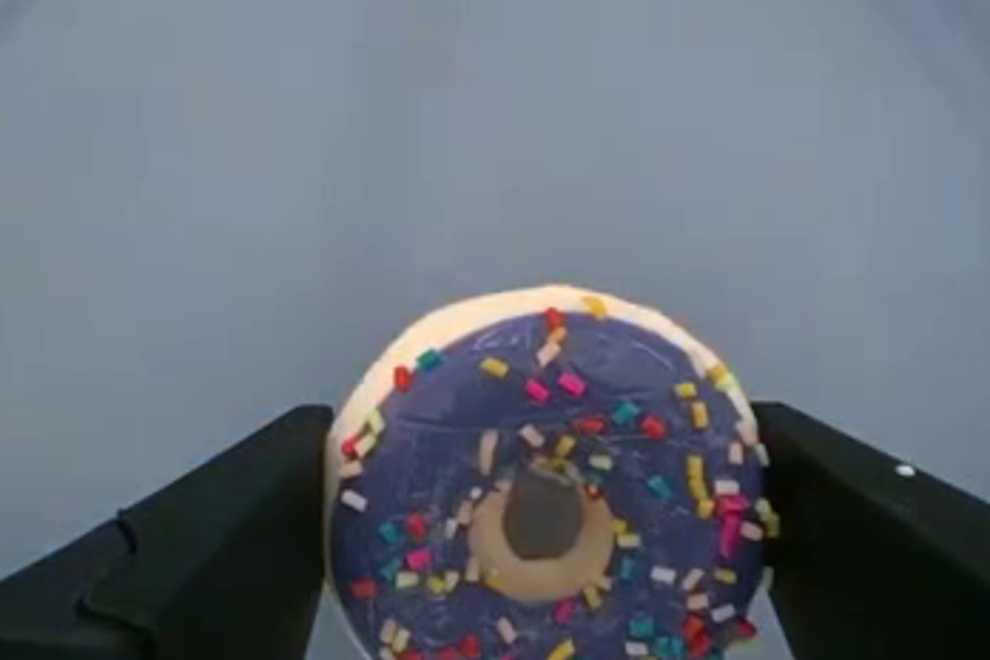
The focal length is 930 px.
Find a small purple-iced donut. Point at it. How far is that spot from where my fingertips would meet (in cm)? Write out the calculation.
Where the fingertips would meet: pixel (548, 455), depth ≈ 11.0 cm
Small purple-iced donut: pixel (547, 516), depth ≈ 9.1 cm
Forward = object depth - fingertip depth = 9.1 - 11.0 = -1.9 cm
Right of the fingertips ≈ -0.2 cm
Down from the fingertips ≈ 0.3 cm
Total distance = √(forward² + right² + down²) = √((-1.9)² + (-0.2)² + 0.3²) = 1.9 cm
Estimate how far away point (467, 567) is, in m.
0.09
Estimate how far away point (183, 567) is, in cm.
6.7
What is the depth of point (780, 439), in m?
0.10
